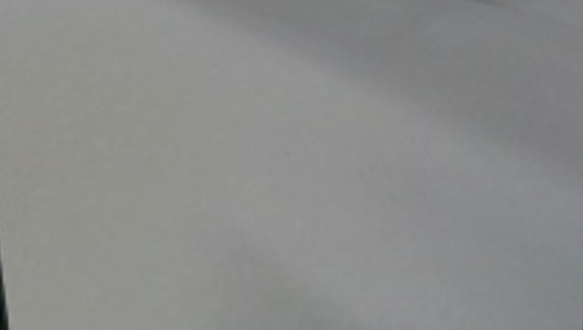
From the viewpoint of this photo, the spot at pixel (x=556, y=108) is 19 cm away.
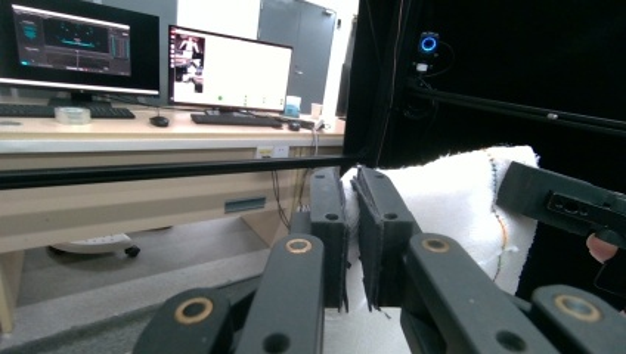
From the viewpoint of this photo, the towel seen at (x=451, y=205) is 14 cm away.
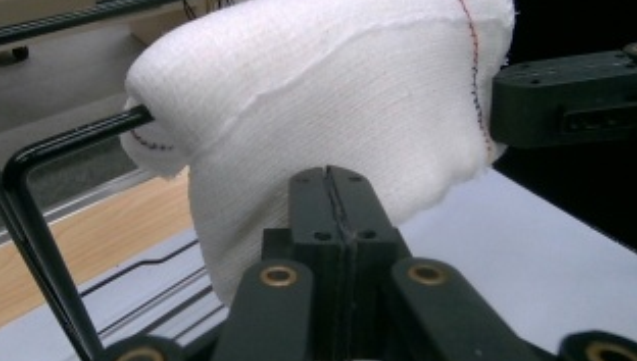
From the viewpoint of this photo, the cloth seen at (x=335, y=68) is 12 cm away.
